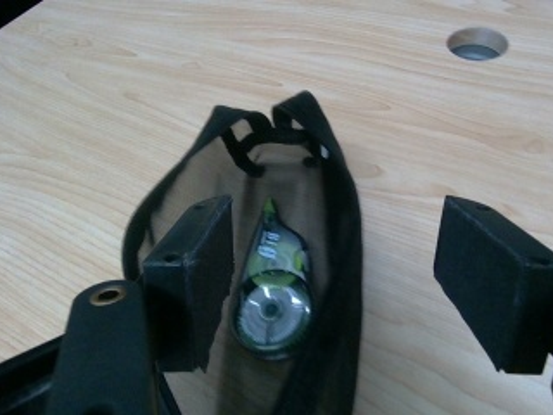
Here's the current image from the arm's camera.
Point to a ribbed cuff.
This image doesn't seem to have a ribbed cuff in it.

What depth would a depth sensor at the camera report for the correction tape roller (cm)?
20.8cm

